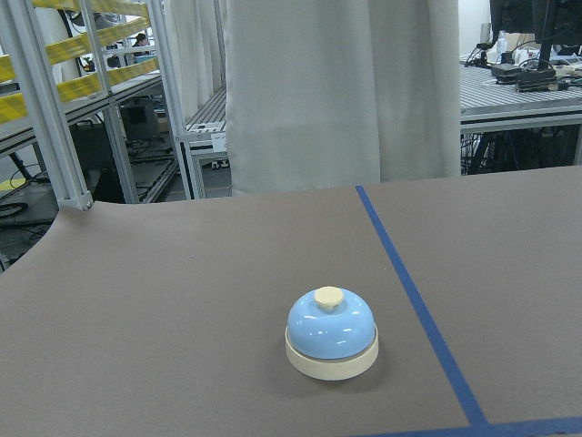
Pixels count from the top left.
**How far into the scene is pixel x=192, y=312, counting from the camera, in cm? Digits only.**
36.8

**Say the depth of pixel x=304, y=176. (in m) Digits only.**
1.188

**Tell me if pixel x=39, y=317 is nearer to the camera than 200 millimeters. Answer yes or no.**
No

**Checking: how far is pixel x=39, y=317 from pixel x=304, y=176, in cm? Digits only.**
87.4

